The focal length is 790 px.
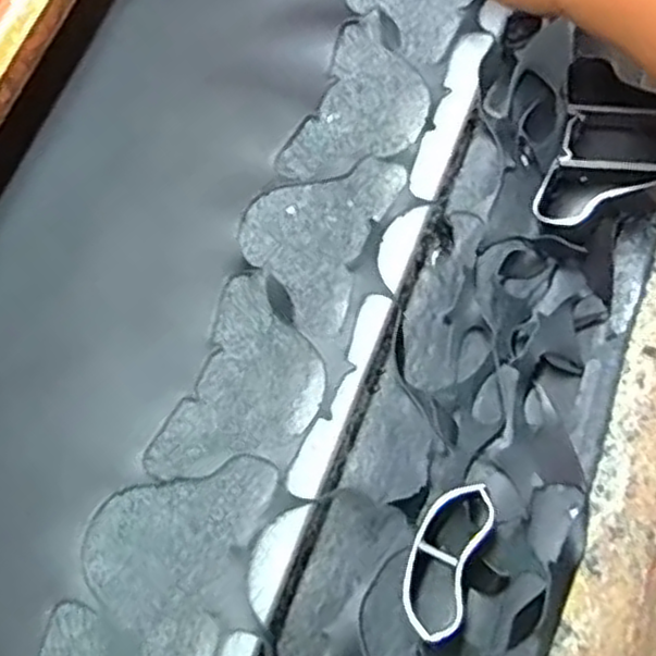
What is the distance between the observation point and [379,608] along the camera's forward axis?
45.7 cm

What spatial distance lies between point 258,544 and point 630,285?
0.283 metres

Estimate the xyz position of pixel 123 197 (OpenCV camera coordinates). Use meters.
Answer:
(-0.134, -0.086, 0.512)

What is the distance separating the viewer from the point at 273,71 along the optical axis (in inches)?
21.49

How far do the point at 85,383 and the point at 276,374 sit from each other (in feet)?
0.376

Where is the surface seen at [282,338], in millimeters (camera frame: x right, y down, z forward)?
(-28, 6, 483)

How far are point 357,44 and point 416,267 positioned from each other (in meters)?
0.167

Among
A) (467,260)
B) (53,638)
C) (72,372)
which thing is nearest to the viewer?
(53,638)

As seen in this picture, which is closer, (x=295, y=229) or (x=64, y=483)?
(x=64, y=483)

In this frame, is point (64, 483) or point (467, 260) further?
point (467, 260)

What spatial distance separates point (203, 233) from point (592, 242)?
0.252m

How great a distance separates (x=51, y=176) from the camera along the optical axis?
0.509m

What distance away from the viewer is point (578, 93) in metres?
0.553

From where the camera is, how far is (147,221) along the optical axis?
0.510m

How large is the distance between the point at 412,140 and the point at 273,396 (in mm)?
199

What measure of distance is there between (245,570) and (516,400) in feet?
0.634

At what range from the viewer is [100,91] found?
522mm

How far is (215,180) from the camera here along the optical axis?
0.518 meters

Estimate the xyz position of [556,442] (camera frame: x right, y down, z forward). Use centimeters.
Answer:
(13.6, 6.8, 47.7)

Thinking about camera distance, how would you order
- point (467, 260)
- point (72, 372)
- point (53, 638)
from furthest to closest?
point (467, 260) → point (72, 372) → point (53, 638)

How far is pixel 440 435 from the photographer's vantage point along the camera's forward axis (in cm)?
49.3

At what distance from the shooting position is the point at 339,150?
0.533 metres
